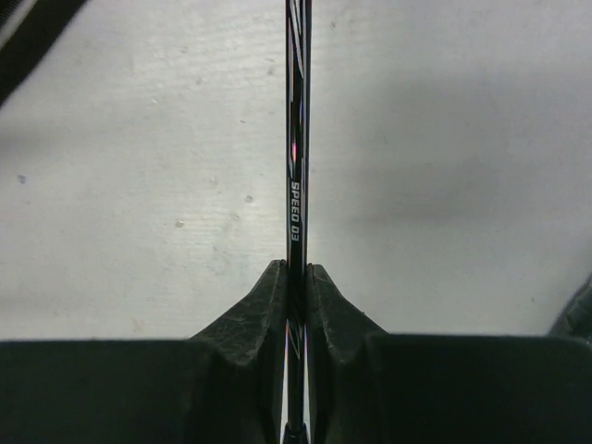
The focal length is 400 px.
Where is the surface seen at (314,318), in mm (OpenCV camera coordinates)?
(5, 23, 95)

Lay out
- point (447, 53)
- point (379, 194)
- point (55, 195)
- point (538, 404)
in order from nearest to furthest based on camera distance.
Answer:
point (538, 404)
point (447, 53)
point (379, 194)
point (55, 195)

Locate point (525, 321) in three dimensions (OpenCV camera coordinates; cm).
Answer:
(12.8, 5.5, 21.9)

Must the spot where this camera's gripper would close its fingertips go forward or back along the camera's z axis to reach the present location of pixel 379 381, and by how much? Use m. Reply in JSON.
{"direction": "back", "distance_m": 0.115}

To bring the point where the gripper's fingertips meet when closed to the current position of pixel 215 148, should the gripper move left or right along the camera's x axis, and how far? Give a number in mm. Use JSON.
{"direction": "left", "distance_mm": 41}

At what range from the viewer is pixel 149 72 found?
201 mm

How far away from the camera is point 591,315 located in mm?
195

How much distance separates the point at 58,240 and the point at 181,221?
3.09 inches

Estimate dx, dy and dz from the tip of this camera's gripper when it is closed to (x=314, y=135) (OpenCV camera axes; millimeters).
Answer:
(10, -61, 52)

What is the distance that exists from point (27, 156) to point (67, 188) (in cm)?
2.7

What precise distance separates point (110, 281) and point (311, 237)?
12.6cm

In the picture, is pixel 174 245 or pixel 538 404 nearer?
pixel 538 404

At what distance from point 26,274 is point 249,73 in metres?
0.185

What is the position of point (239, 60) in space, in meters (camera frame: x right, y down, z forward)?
(-0.027, -0.078, 0.195)

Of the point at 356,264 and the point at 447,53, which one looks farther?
the point at 356,264

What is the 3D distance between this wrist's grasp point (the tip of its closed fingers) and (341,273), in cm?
7.9

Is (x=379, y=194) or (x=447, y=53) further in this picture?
(x=379, y=194)

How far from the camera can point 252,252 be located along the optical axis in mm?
226

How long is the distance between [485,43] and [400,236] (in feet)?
0.327

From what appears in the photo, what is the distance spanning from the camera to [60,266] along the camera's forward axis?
0.801 feet

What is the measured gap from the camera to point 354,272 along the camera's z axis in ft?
0.730

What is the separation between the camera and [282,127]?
0.202m

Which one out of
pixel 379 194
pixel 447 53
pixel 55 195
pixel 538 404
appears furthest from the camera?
pixel 55 195

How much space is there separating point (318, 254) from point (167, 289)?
9.3 centimetres

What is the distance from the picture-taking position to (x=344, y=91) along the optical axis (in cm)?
19.3

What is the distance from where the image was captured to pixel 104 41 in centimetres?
19.9

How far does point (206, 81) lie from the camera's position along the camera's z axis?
0.654 feet
